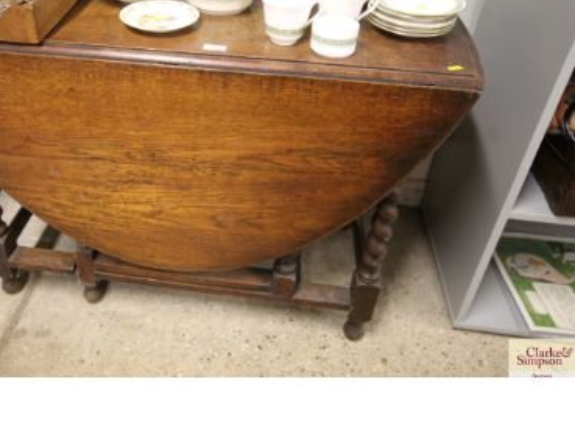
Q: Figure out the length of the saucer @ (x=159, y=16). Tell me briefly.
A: Estimated 15 centimeters.
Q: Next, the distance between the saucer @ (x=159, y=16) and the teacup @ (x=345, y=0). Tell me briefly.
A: Around 36 centimeters.
